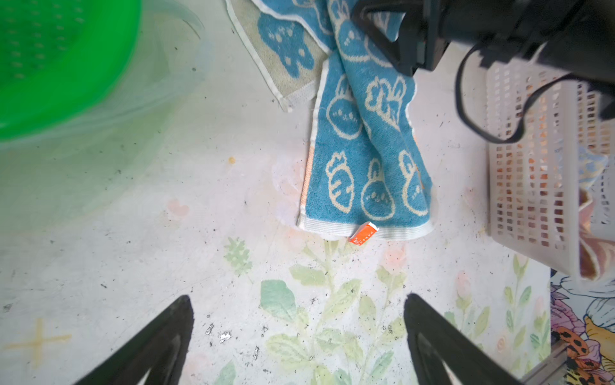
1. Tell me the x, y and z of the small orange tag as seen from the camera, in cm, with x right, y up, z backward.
(7.5, -4.5, -23.8)
